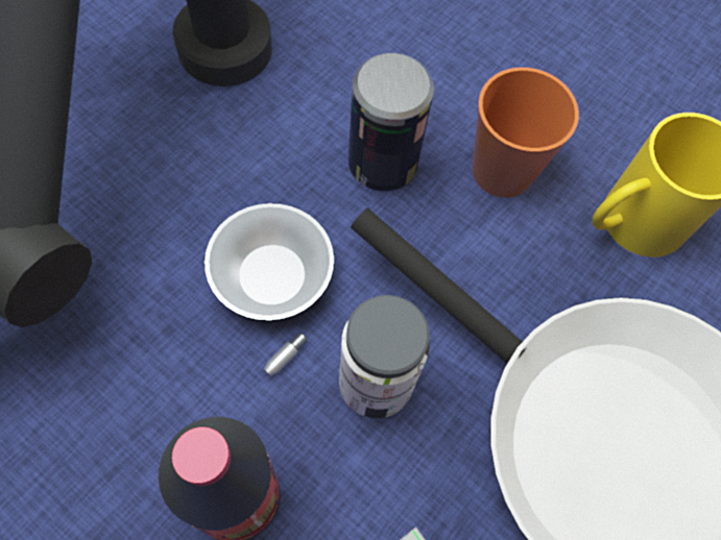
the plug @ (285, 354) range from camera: 61 centimetres
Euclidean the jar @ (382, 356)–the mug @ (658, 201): 28 centimetres
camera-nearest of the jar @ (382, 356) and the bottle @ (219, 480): The bottle
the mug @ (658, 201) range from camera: 61 centimetres
